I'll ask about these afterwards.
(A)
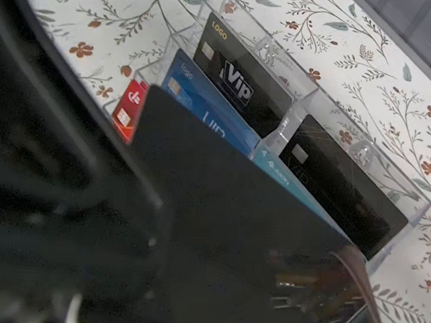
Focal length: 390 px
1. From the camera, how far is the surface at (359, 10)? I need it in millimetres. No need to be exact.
470
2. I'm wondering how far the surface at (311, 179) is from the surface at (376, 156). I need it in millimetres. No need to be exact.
46
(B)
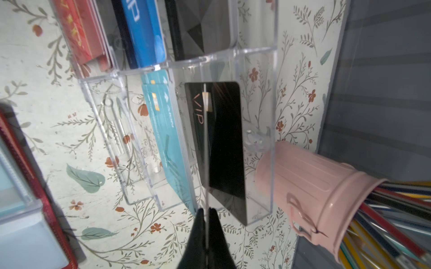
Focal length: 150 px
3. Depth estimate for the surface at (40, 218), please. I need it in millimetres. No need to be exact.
125
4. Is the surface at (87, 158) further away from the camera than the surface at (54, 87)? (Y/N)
Y
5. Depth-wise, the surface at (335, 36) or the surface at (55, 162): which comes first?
surface at (55, 162)
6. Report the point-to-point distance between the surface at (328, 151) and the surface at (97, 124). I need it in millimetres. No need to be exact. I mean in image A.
201
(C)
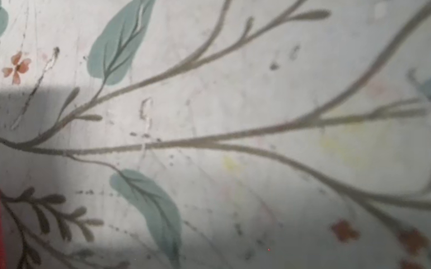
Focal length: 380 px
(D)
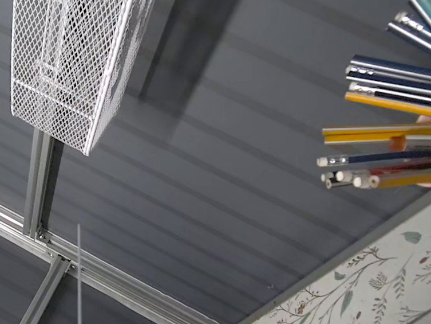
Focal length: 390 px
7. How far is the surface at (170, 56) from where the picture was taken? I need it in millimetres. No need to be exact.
492
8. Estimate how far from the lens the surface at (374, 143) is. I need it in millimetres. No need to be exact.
353
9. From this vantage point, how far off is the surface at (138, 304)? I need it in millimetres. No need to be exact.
797
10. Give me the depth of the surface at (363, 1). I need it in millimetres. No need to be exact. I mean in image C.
94
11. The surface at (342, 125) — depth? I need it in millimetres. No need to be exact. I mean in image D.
517
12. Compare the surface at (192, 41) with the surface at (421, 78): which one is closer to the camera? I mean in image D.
surface at (421, 78)
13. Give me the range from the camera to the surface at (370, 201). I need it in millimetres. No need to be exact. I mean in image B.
133
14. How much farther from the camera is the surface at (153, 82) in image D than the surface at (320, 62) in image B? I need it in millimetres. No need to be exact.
281
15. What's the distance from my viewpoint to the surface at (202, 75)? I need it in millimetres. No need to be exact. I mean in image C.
99
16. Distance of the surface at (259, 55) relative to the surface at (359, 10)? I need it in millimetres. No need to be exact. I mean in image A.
284
